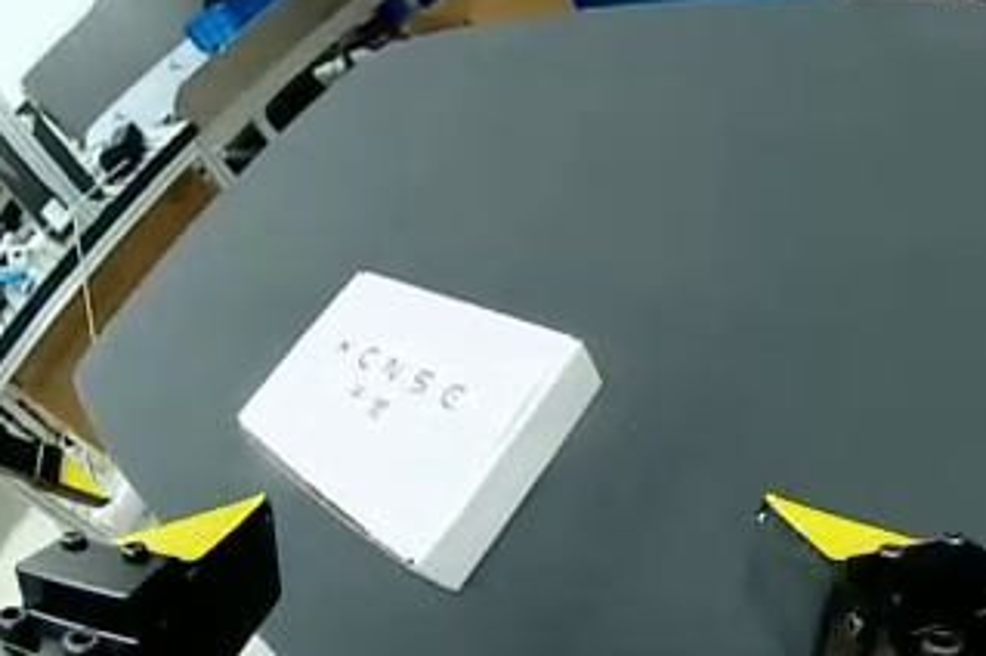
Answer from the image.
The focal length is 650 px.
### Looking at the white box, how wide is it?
Roughly 5.3 inches

